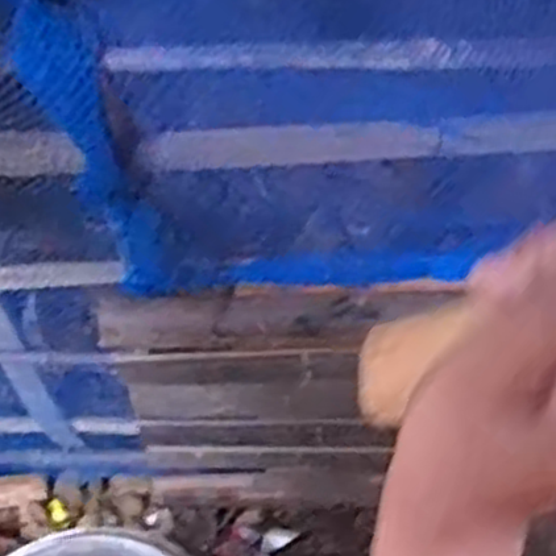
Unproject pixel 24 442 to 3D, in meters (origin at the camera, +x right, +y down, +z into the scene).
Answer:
(-0.192, 0.125, 0.728)

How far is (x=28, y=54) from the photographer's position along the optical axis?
0.40 m

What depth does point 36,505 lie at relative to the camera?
31.35 inches

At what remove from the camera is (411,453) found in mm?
274

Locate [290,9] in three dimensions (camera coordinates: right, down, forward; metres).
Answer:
(0.005, -0.097, 0.376)

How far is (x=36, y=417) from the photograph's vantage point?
694 millimetres

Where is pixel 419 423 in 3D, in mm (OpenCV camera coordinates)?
(40, 41, 268)

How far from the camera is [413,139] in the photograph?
45.4 cm

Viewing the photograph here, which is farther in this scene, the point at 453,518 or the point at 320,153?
the point at 320,153

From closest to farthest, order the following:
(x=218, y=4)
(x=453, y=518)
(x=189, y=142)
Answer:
(x=453, y=518)
(x=218, y=4)
(x=189, y=142)

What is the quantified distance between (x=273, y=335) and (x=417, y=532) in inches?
10.65

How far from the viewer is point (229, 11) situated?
376mm

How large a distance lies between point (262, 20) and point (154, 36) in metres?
0.04

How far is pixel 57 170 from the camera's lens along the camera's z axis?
463 millimetres

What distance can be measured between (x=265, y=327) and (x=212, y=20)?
20.0cm

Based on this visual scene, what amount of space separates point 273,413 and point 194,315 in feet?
0.31

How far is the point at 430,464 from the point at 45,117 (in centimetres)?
24.6

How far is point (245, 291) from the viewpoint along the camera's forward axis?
536mm

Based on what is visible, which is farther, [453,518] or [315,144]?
[315,144]

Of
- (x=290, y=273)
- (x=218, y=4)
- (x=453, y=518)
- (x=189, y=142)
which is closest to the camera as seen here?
(x=453, y=518)

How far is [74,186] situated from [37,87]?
71mm

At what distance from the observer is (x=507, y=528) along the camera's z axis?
0.28 m

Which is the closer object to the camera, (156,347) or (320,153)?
(320,153)
